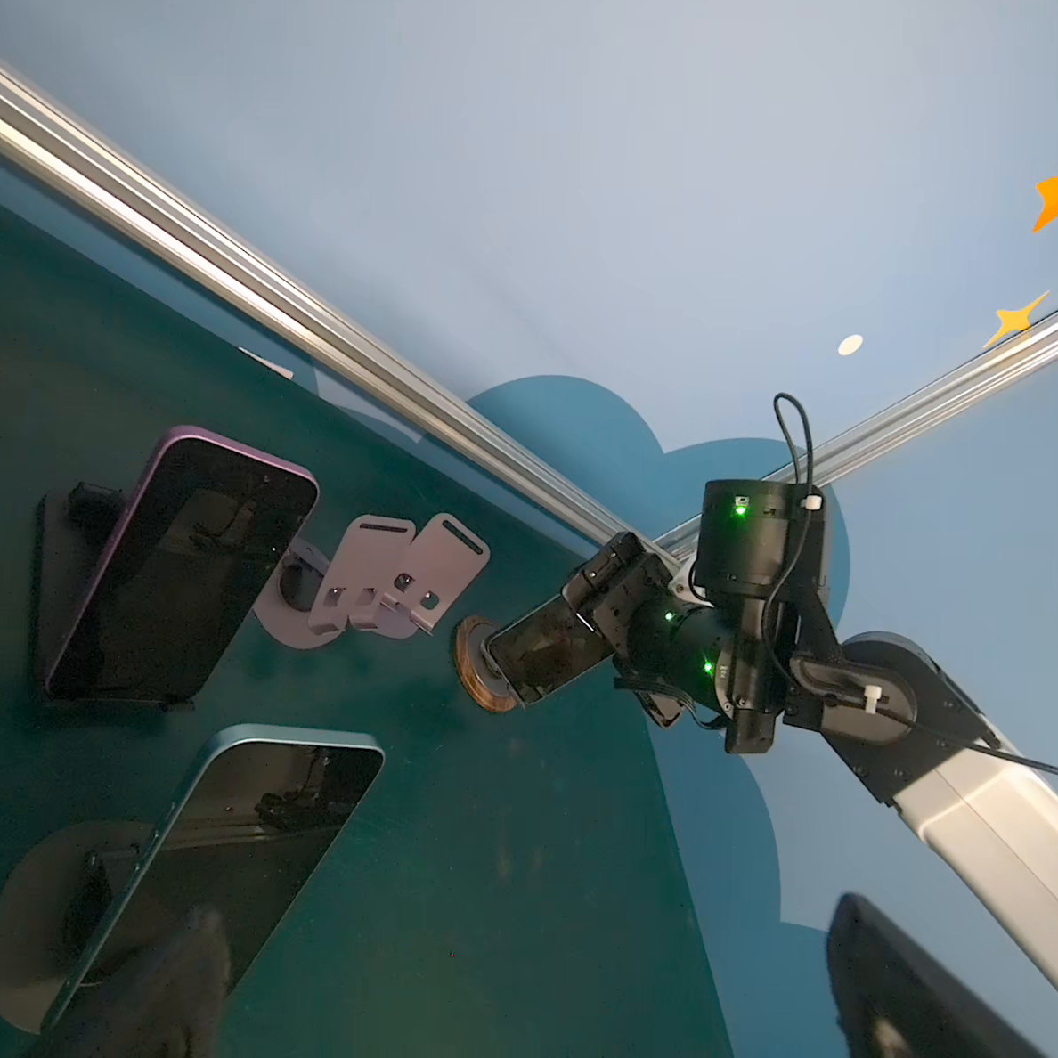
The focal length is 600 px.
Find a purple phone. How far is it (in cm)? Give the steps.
Position in the image: (216, 507)
Edge pixels: (107, 543), (242, 620)
Apparent size = sqrt((242 - 107)^2 + (620 - 543)^2) = 155 px
Actual size ≈ 6.9 cm
Distance = focal length * actual size / apparent size = 600 * 6.9 / 155 = 26.7 cm
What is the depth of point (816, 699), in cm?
28.1
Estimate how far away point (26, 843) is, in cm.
26.5
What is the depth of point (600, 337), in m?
0.56
